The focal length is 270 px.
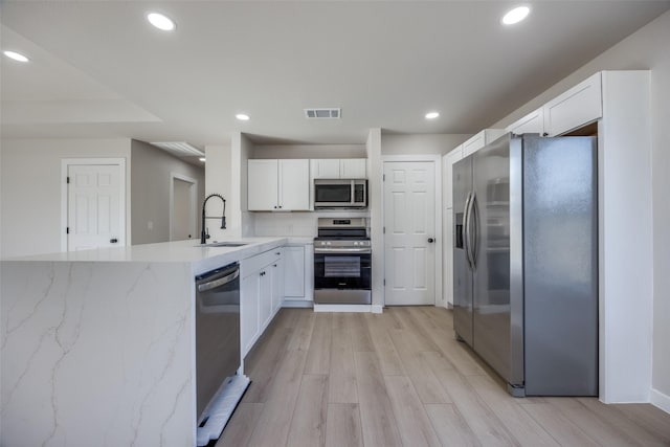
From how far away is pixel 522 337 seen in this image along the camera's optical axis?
177 centimetres

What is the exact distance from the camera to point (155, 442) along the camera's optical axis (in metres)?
1.26

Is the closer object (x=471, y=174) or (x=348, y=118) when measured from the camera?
(x=471, y=174)

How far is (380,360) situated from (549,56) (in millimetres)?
2646

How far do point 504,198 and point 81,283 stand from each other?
94.5 inches

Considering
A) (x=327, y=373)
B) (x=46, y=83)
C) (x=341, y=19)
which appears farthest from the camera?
(x=46, y=83)

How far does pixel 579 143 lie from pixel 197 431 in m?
2.78

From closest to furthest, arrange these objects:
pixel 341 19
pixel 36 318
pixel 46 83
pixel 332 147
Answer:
pixel 36 318 → pixel 341 19 → pixel 46 83 → pixel 332 147

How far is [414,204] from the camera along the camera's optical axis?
386 centimetres

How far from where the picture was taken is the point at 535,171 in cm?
178

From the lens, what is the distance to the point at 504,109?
3.01 metres

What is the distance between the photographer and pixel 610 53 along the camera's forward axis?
1936 mm

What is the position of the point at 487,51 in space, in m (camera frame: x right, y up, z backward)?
(1.08, 1.22, -1.95)

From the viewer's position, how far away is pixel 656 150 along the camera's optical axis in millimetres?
1659

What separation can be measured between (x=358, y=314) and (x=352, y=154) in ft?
7.76

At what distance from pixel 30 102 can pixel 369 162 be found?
419cm

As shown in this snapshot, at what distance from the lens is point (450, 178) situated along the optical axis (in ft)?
11.9

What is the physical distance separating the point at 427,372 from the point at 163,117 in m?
3.76

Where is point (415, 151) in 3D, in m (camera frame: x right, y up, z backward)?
(1.13, 1.02, -3.89)

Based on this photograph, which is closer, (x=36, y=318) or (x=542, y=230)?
(x=36, y=318)

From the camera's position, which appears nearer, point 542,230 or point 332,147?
point 542,230

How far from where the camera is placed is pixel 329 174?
3.90 metres

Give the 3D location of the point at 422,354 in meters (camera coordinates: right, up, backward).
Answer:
(0.76, -1.13, -2.38)
